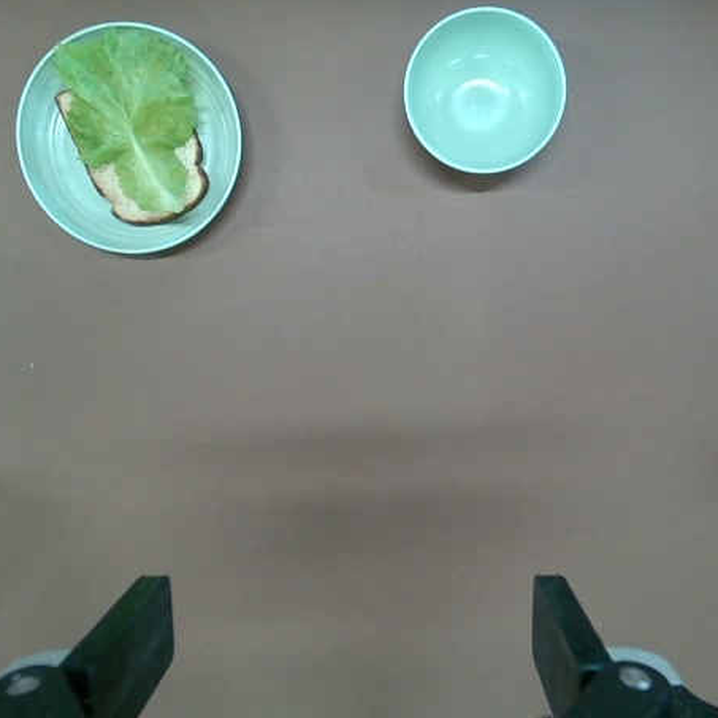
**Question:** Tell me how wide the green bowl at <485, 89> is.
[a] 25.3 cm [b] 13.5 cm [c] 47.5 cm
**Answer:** b

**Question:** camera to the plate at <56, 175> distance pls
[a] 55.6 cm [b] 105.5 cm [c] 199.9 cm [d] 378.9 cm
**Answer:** a

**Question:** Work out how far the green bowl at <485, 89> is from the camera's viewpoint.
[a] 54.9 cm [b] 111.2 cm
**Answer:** a

